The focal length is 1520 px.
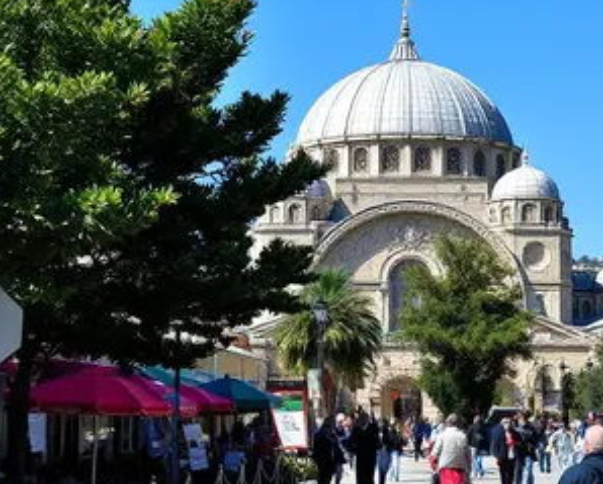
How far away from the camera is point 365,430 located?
2699cm

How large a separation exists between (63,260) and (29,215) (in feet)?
3.86

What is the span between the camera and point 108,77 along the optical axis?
967 centimetres

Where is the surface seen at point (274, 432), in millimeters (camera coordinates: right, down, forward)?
(-608, 4261, 34166)

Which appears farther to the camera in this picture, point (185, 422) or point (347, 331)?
point (347, 331)

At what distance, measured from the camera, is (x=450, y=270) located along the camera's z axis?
5986cm

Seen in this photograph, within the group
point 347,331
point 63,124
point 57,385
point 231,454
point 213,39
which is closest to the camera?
point 63,124

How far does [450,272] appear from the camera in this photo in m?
59.8

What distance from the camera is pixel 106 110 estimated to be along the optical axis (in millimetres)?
9887

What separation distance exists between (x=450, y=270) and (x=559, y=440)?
1982 centimetres

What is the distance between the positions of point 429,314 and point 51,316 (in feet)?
142

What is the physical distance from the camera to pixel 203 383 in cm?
3045

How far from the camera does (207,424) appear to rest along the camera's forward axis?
47.1 meters

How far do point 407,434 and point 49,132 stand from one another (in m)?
59.4

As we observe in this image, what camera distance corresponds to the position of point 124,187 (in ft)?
35.2

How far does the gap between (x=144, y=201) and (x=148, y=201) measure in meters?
0.03

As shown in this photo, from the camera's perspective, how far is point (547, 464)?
43671mm

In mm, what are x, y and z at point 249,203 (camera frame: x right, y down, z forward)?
(-578, -432, 17165)

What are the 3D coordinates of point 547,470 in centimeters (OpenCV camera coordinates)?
(703, 655, 4327)

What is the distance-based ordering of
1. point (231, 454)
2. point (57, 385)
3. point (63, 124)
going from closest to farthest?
point (63, 124) < point (57, 385) < point (231, 454)

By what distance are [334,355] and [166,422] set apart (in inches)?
978

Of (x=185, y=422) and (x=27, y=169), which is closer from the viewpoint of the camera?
(x=27, y=169)
